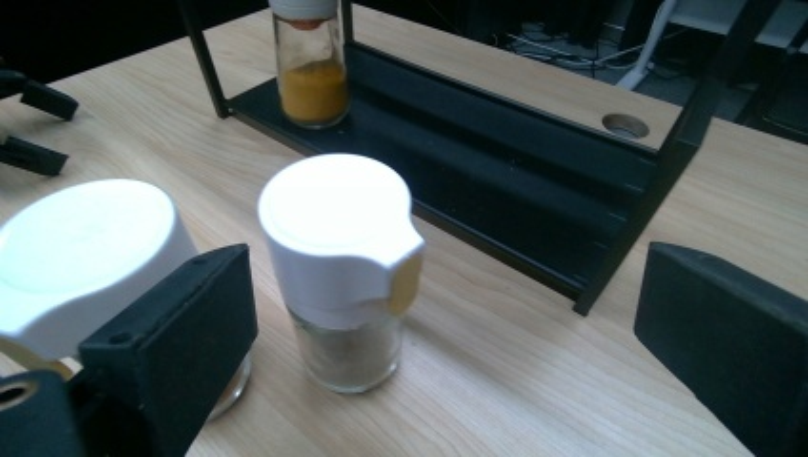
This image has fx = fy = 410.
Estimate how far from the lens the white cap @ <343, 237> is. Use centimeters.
14.8
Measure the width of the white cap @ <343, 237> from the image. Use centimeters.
5.4
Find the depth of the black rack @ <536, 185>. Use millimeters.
350
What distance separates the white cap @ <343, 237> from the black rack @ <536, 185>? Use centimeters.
24.6
